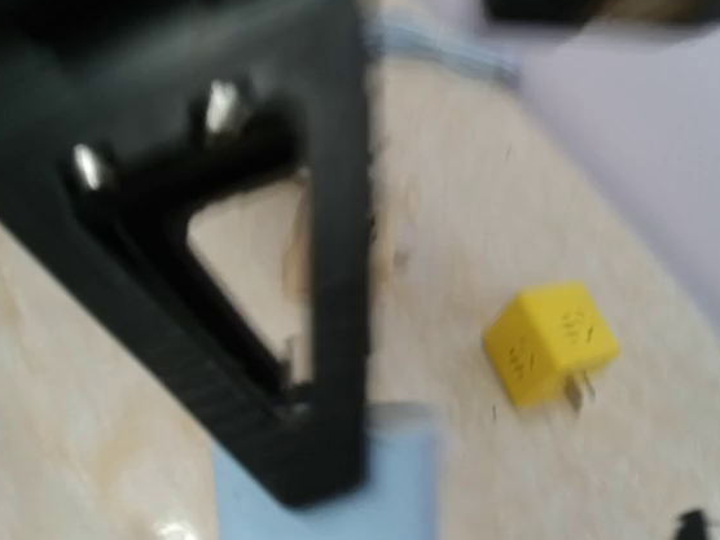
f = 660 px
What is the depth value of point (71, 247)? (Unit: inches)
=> 3.5 inches
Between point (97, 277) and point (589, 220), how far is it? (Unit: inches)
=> 22.0 inches
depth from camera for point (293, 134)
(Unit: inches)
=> 3.9 inches
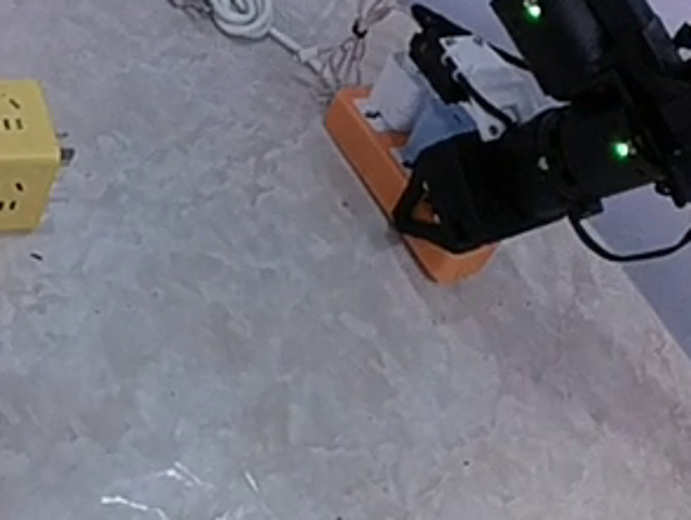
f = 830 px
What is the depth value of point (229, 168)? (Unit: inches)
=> 20.8 inches
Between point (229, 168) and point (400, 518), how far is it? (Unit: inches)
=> 9.6 inches
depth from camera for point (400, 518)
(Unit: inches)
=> 16.7 inches
